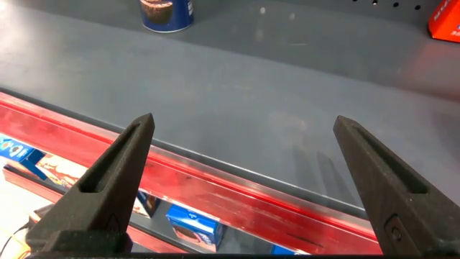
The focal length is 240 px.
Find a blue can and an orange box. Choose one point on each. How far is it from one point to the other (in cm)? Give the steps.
Blue can: pixel (167, 14), depth ≈ 25.5 cm
Orange box: pixel (444, 19), depth ≈ 25.8 cm
Difference in the image plane ≈ 30.6 cm
Depth difference = 25.8 - 25.5 = 0.3 cm
Distance = √(difference in the image plane² + depth difference²) = √(30.6² + 0.3²) = 30.6 cm
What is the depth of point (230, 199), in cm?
16.4
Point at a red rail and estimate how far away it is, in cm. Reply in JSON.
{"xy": [295, 223], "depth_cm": 15.4}
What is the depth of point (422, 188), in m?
0.077
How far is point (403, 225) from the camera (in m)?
0.073
